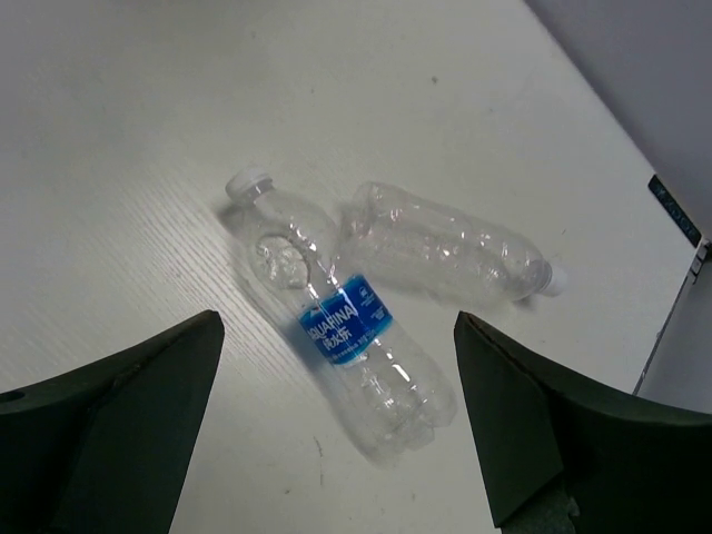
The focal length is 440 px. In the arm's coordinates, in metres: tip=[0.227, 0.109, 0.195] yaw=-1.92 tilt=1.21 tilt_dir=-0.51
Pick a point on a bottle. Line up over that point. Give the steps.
Bottle: at (408, 241)
Where the gripper would land: (247, 363)
Error right in the image ≈ 0.133 m
Error up in the image ≈ 0.112 m
Image right, in the arm's axes = (cos(yaw), sin(yaw)) = (cos(-1.92), sin(-1.92)) = (-0.342, -0.940)
Image up, in the arm's axes = (-sin(yaw), cos(yaw)) = (0.940, -0.342)
Move = error right * image right + error up * image up = 0.133 * (-0.342, -0.940) + 0.112 * (0.940, -0.342) = (0.060, -0.163) m
New position = tip + move = (0.227, 0.109) + (0.060, -0.163) = (0.287, -0.054) m
Length of the move = sqrt(0.060^2 + (-0.163)^2) = 0.174 m
Lined up already (within 0.02 m)? 0.174 >= 0.02, so no
